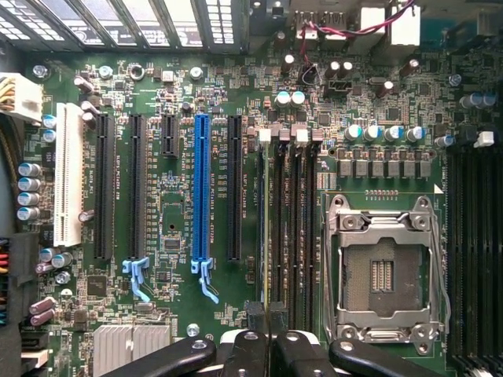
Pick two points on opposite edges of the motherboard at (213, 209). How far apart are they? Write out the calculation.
Actual span ≈ 27.4 cm
Endpoints: (19, 210), (446, 209)
Span in the image = √((446 − 19)² + (210 − 209)²) = 427 px
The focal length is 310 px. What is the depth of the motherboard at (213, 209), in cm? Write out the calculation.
Distance = focal length × actual span ÷ span in the image = 310 × 27.4 ÷ 427 = 19.9 cm
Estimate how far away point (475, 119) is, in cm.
20.6
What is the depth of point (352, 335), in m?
0.195
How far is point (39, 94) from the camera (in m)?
0.195
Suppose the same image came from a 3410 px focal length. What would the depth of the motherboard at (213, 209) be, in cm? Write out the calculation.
Distance = focal length × actual span ÷ span in the image = 3410 × 27.4 ÷ 427 = 218.8 cm
